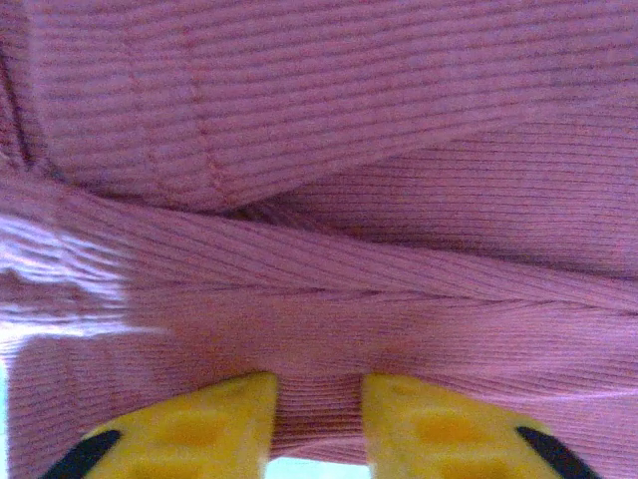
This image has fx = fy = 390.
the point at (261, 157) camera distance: 6.3 cm
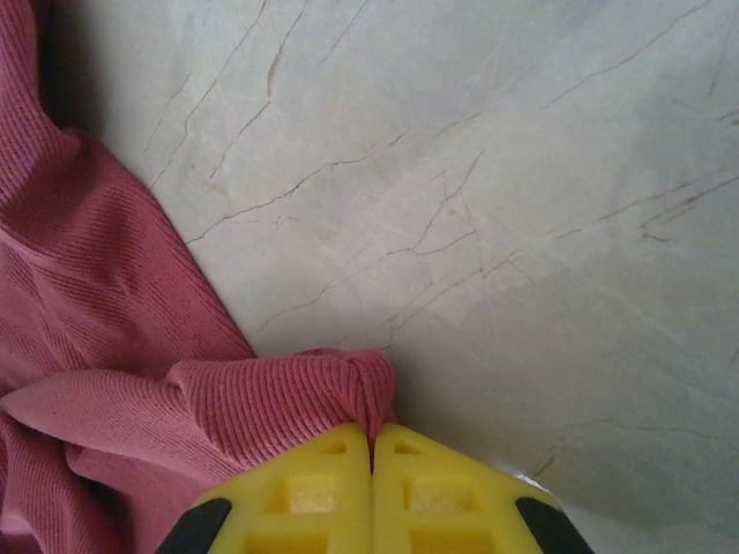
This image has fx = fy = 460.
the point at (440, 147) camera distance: 8.3 cm
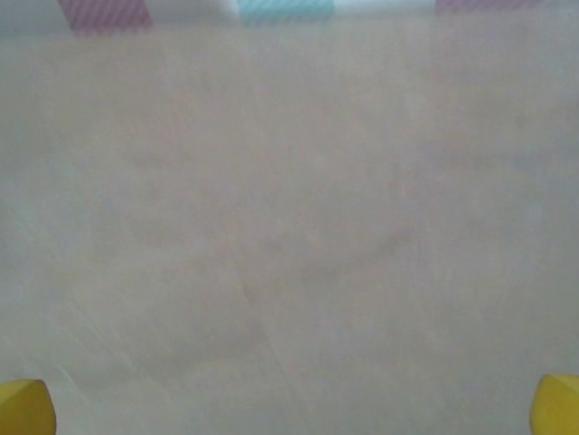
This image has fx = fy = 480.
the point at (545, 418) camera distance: 9.0 cm
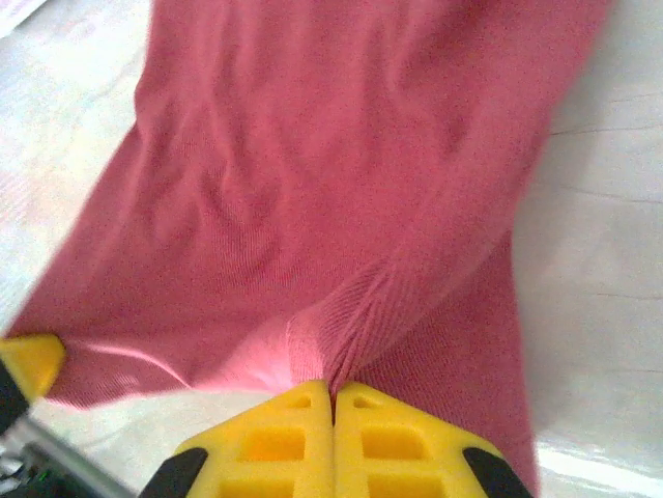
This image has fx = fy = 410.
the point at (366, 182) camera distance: 19.4 cm
